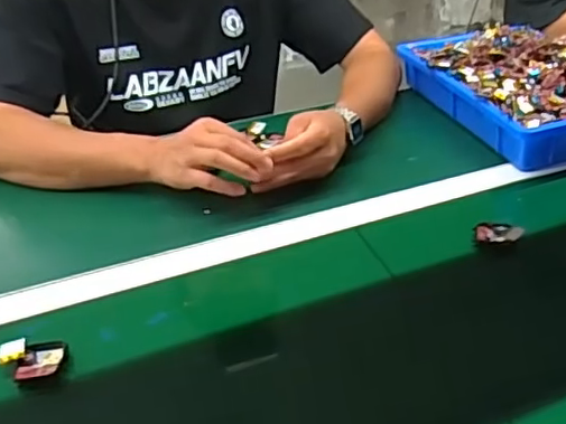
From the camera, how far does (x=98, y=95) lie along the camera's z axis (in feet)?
3.148

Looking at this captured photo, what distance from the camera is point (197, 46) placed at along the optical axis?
3.230 ft

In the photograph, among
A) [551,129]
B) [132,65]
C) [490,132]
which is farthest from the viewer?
[132,65]

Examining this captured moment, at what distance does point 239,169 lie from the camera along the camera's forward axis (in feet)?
2.321

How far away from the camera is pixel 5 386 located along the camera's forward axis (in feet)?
1.865

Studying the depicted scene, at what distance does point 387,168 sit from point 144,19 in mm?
401

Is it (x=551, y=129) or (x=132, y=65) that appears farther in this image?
(x=132, y=65)

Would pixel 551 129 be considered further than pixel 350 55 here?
No

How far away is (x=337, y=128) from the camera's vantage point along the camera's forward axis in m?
0.773

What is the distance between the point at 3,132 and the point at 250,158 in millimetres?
317

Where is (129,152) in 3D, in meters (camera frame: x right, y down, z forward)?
(-0.166, -0.064, 0.782)

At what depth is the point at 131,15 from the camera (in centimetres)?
94.4

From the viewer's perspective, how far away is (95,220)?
0.804m

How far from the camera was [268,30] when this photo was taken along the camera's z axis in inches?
39.66

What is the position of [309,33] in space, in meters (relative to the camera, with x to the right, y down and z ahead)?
(0.049, -0.274, 1.022)

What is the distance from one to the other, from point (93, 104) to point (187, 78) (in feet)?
0.440

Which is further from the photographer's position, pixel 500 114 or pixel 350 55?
pixel 350 55

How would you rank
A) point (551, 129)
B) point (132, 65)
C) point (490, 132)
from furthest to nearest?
point (132, 65) > point (490, 132) > point (551, 129)

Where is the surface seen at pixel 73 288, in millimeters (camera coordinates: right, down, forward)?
(-200, 79, 679)

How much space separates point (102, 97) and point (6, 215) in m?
0.213

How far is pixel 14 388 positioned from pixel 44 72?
0.482 m

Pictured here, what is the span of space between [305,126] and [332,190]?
0.080m

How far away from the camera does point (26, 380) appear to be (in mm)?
558
